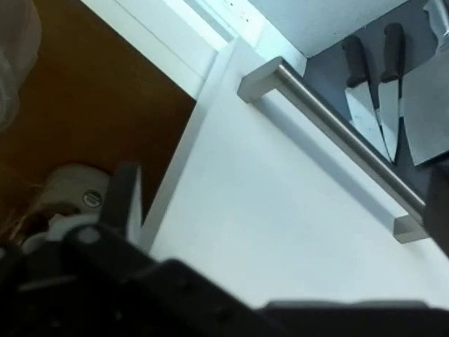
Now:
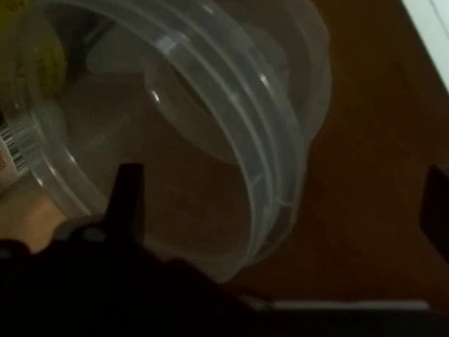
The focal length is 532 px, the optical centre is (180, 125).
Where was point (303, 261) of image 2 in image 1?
[79, 126]
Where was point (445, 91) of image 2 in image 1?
out of view
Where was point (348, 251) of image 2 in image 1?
[94, 108]
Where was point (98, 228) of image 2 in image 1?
on the gripper
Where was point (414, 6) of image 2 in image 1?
out of view
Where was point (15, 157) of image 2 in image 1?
out of view
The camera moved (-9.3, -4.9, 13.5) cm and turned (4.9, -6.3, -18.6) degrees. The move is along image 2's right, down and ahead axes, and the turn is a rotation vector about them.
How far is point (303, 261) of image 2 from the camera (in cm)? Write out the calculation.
Same point in image 1: (79, 126)
Lens distortion: small
With the camera's turn undone = (79, 126) rotated by (-4.9, 6.3, 18.6) degrees = (135, 148)
Shift in x = 135 − 303 = -168 px
Pixels from centre = 135 − 180 = -45 px
Depth = (focal length × move right − pixels from centre × move ahead) ÷ shift = (532 × (-9.3) − (-45) × 13.5) ÷ (-168) = (-4947.6 − (-607.5)) ÷ (-168) = -4340.1 ÷ (-168) = 25.8 cm
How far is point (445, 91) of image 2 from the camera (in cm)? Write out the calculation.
Same point in image 1: out of view, so can't triangulate
Depth by eye ≈ 17.6 cm
